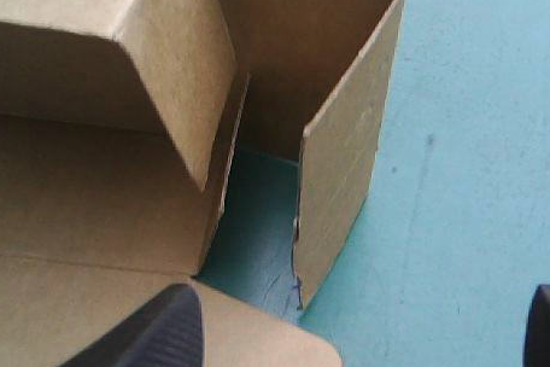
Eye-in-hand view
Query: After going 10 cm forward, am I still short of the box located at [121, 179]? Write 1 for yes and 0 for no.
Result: 1
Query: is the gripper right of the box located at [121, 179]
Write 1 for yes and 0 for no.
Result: 1
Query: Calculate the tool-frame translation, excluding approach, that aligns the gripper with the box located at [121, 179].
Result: left 15.6 cm; down 7.2 cm
